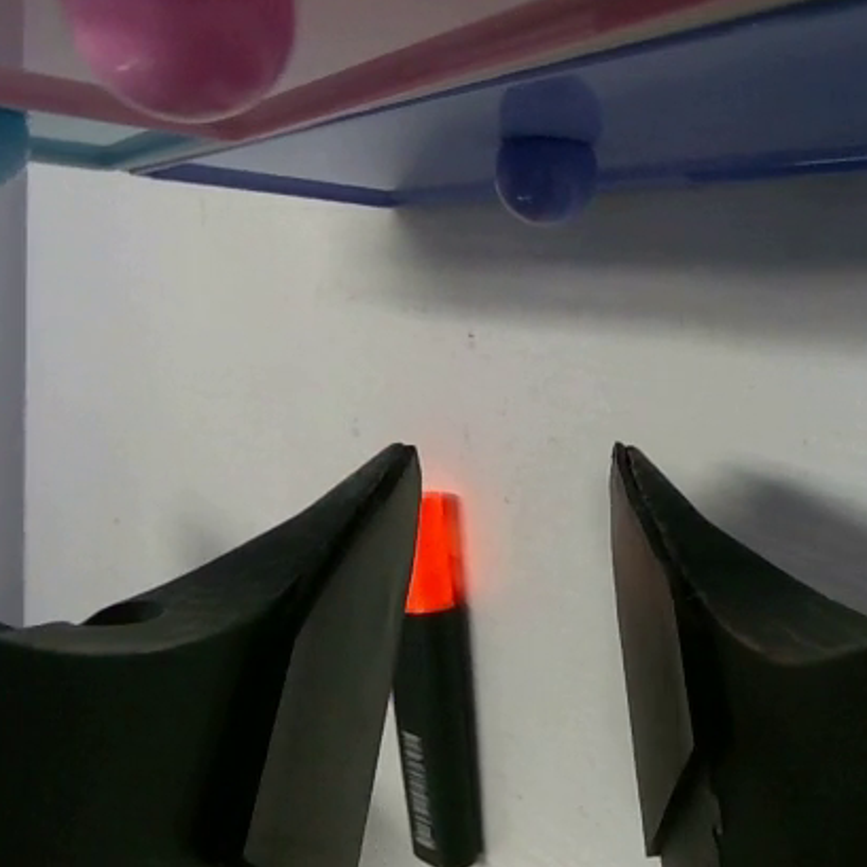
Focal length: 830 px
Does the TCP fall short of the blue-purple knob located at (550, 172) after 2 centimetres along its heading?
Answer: Yes
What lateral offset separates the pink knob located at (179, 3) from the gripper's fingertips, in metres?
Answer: 0.023 metres left
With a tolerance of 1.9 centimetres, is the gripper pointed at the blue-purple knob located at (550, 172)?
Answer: No
